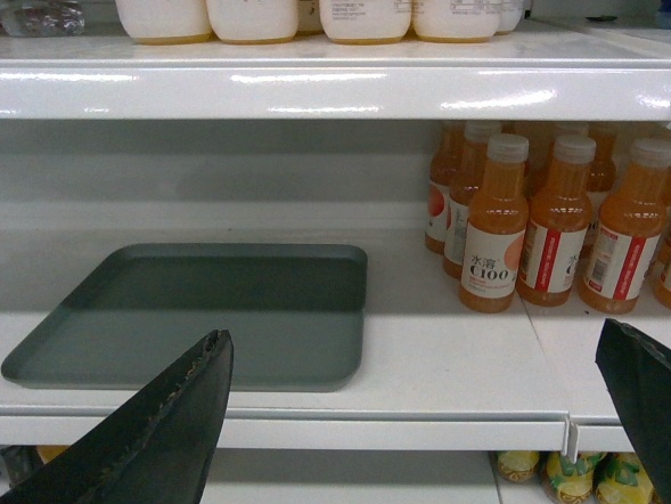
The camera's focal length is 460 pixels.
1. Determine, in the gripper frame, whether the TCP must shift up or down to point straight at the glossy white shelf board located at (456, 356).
Down.
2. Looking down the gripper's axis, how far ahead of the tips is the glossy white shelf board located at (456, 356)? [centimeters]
26.4 centimeters.
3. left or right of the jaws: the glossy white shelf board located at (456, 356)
Right.
